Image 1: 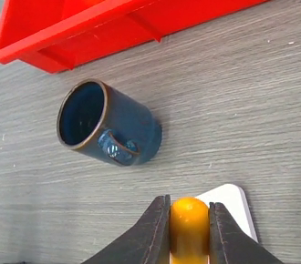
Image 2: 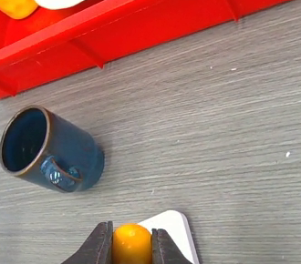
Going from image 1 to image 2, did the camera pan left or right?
right
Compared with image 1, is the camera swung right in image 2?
yes
